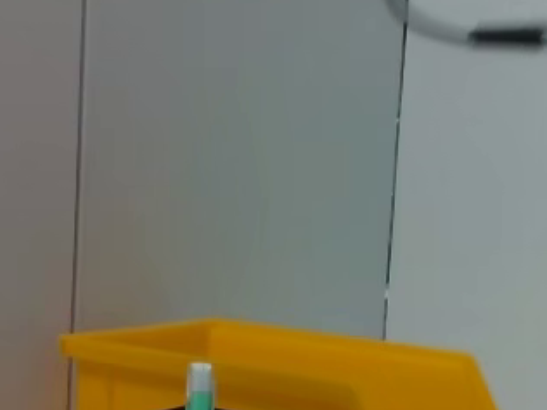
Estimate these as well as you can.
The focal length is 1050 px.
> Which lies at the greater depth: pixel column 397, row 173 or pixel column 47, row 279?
pixel column 397, row 173
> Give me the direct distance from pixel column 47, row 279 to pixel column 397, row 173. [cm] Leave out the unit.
43.2
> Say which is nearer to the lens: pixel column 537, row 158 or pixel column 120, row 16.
pixel column 120, row 16
